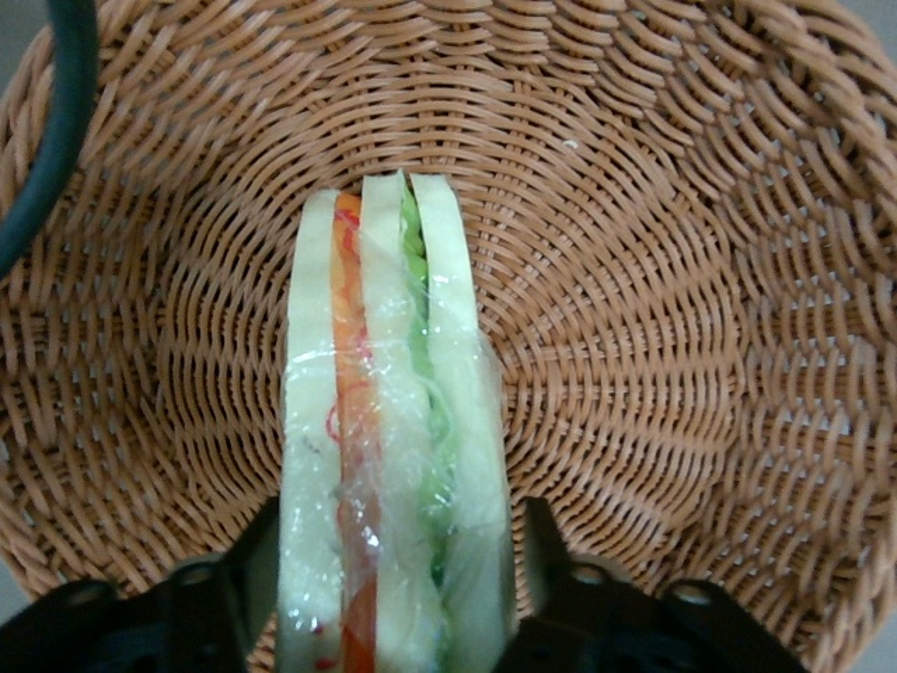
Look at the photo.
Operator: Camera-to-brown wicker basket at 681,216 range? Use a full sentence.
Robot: The brown wicker basket at 681,216 has a depth from the camera of 18.0 cm.
